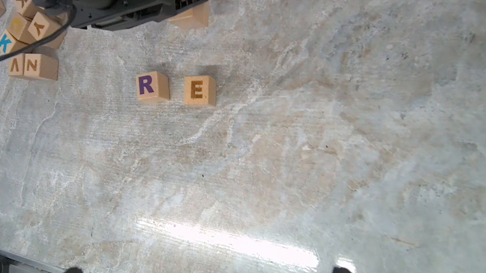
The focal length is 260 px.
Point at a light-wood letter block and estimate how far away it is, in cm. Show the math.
Position in the image: (152, 83)
Opposite edges: (137, 89), (168, 85)
Size in pixels = sqrt((168 - 137)^2 + (89 - 85)^2) = 31 px
Real size: about 3.8 cm
Distance from the camera = focal length * real size / size in pixels = 260 * 3.8 / 31 = 31.9 cm
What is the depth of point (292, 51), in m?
0.28
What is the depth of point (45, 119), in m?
0.39
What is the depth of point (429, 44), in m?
0.25
